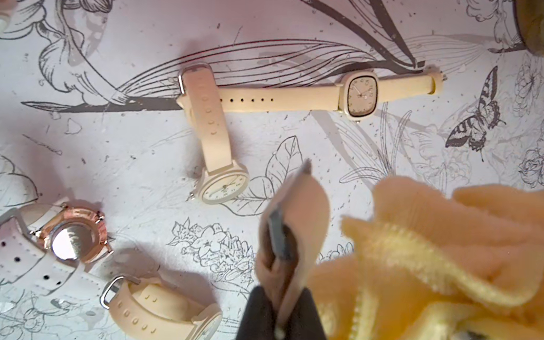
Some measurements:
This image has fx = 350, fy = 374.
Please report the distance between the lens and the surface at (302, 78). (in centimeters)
Approx. 23.5 centimeters
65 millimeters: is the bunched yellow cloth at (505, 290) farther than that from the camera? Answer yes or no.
Yes
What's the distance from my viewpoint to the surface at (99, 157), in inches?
Approx. 7.7 inches
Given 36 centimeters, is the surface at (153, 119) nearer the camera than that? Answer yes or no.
Yes
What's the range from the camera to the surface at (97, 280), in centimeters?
Approx. 21.7 centimeters
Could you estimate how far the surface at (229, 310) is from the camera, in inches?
Approx. 10.5 inches
